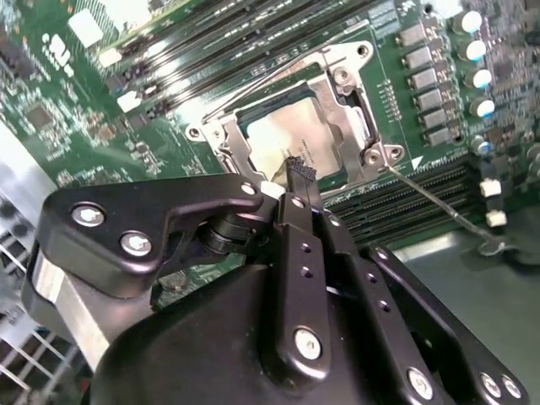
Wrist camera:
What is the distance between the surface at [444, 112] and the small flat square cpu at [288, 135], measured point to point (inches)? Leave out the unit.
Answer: 3
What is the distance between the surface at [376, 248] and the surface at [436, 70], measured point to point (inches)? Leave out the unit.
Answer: 4
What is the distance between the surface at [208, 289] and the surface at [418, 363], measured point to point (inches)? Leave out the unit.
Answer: 2
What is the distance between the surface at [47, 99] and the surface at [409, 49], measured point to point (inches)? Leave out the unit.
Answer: 7
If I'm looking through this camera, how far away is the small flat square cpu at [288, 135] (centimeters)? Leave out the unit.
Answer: 17
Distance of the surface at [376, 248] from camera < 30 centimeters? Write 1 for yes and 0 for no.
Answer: 1
